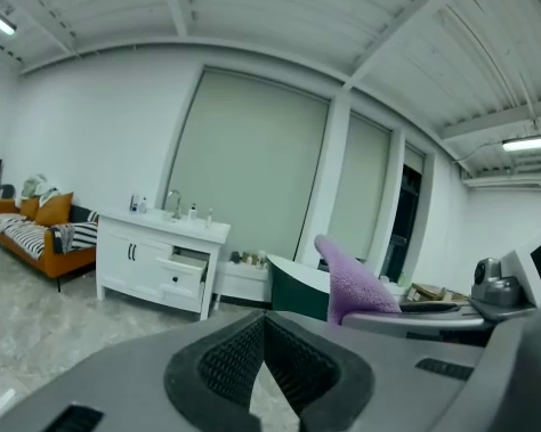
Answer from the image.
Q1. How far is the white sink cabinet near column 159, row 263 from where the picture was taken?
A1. It's roughly 2.8 feet from the lens.

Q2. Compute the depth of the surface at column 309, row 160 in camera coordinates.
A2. It's about 6.1 feet away.

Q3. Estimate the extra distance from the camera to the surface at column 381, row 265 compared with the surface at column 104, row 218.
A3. Looks like 3.2 feet.

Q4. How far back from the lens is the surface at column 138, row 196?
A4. 4.1 feet.

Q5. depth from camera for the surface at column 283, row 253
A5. The surface at column 283, row 253 sits about 6.1 feet away.

